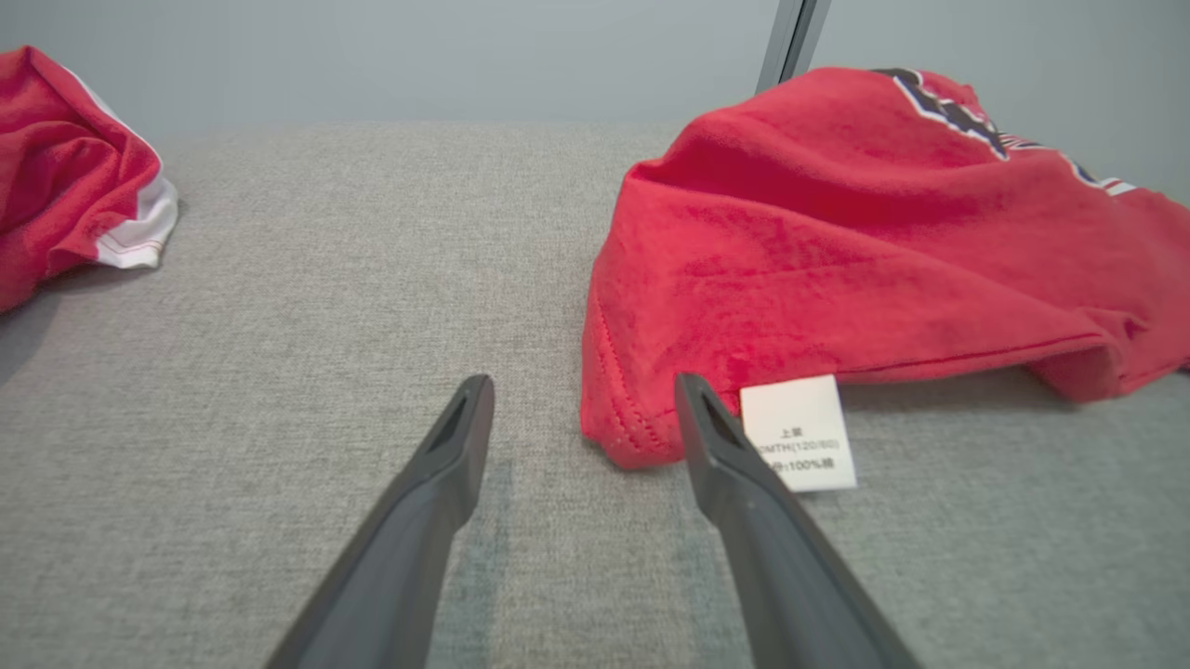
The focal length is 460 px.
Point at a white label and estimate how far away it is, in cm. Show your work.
Position in the image: (791, 410)
Opposite edges: (788, 382), (806, 490)
Span in the image = √((806 - 788)² + (490 - 382)²) = 109 px
Actual span ≈ 2.8 cm
Depth = focal length · actual span / span in the image = 460 · 2.8 / 109 = 11.8 cm
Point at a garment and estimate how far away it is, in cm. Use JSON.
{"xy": [857, 240], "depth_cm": 13.5}
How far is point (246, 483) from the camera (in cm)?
11.9
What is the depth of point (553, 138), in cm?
29.5
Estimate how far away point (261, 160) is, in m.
0.261
